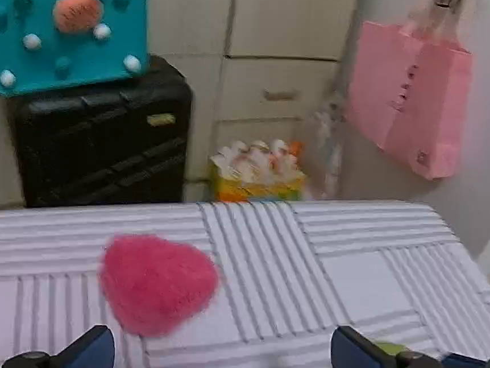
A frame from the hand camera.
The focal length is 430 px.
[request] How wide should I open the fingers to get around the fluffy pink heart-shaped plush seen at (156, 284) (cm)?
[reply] 6.2 cm
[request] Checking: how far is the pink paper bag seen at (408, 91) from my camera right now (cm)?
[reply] 77.0 cm
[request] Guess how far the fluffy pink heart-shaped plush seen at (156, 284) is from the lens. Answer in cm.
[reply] 21.4 cm
